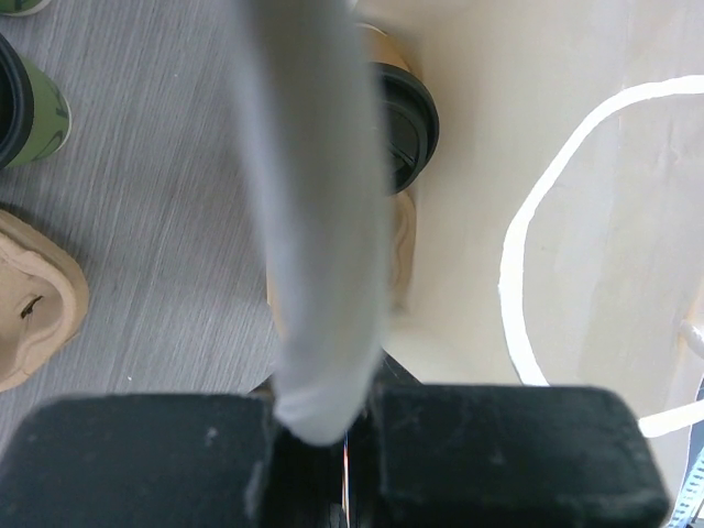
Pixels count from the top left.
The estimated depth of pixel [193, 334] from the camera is 35.8 centimetres.
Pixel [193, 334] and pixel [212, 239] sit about 8.2 centimetres from each other.
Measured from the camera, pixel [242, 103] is 33.1 centimetres away.
